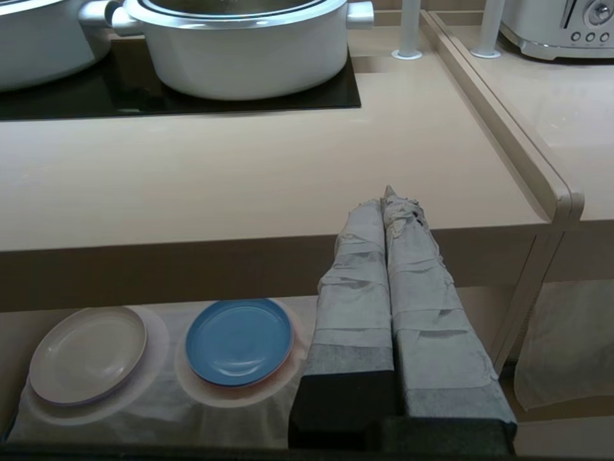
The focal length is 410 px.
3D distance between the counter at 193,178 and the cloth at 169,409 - 45 centimetres
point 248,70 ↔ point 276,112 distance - 7 centimetres
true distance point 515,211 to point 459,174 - 8 centimetres
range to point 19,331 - 79 centimetres
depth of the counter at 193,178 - 48 centimetres
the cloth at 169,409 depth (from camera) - 72 centimetres
